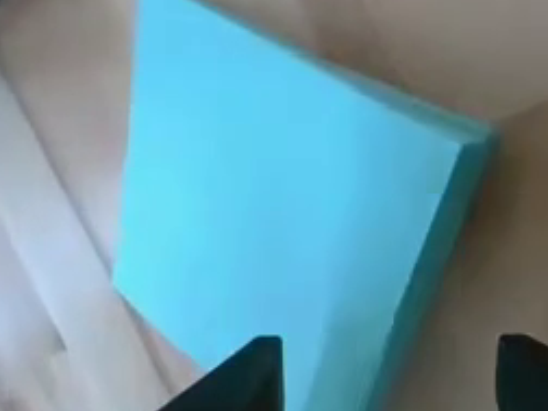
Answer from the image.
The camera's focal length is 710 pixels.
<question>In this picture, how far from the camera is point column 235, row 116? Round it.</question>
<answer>That's 13 centimetres.</answer>
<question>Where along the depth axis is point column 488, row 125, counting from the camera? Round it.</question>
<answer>The camera is 11 centimetres from point column 488, row 125.</answer>
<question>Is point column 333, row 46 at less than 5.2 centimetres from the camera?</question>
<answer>no</answer>
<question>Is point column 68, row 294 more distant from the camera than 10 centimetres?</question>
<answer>yes</answer>
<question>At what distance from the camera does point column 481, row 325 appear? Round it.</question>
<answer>12 centimetres from the camera.</answer>
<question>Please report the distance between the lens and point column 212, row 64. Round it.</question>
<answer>13 centimetres from the camera.</answer>
